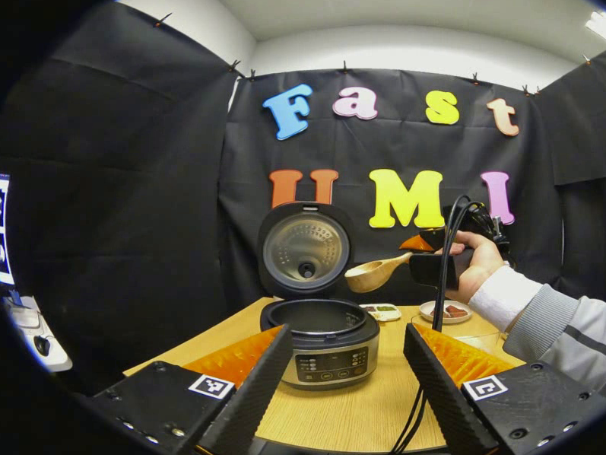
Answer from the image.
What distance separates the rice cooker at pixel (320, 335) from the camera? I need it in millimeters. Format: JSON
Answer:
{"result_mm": 343}
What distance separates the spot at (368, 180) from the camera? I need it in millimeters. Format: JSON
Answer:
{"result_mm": 993}
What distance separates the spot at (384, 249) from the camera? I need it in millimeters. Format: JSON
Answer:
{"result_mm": 963}
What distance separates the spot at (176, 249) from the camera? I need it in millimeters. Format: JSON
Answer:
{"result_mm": 921}
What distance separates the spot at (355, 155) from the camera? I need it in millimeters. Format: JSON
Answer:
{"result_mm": 1013}
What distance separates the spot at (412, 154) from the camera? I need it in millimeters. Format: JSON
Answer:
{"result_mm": 948}
